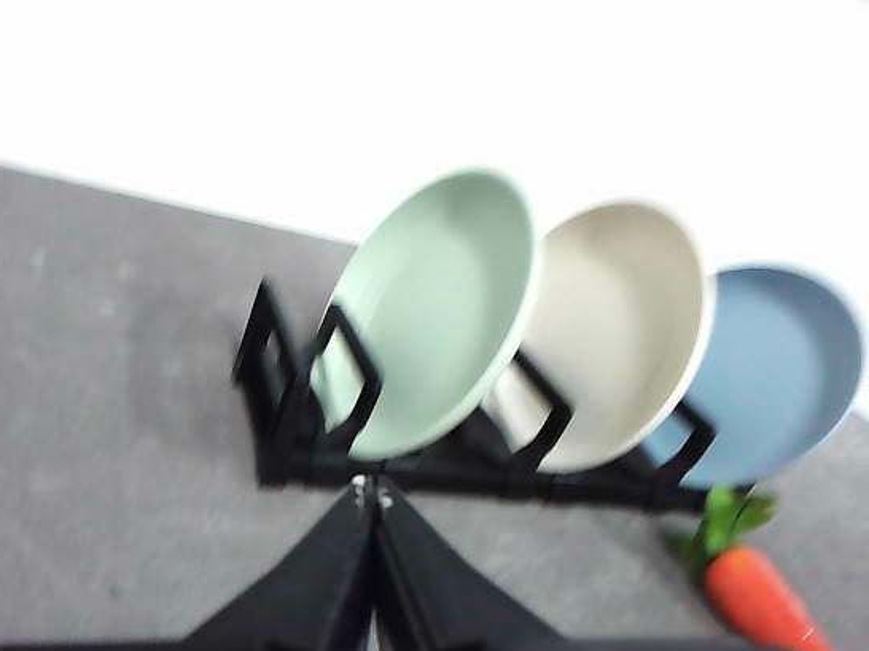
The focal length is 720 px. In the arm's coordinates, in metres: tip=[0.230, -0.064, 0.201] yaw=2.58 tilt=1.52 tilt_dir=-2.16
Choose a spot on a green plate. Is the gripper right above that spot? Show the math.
Green plate: at (435, 311)
Going straight down, the gripper lands: below the picture
Offset right in the picture ≈ 0.072 m
Offset up in the picture ≈ 0.348 m
Picture right, in the arm's axes = (cos(yaw), sin(yaw)) = (cos(2.58), sin(2.58)) = (-0.846, 0.533)
Picture up, in the arm's axes = (-sin(yaw), cos(yaw)) = (-0.533, -0.846)
Move = offset right × picture right + offset up × picture up = 0.072 × (-0.846, 0.533) + 0.348 × (-0.533, -0.846) = (-0.246, -0.256) m
Target = tip + move = (0.230, -0.064) + (-0.246, -0.256) = (-0.016, -0.320) m
Distance to move = √((-0.246)² + (-0.256)²) = 0.355 m
Lined up (within 0.02 m)? 0.355 ≥ 0.02, so no
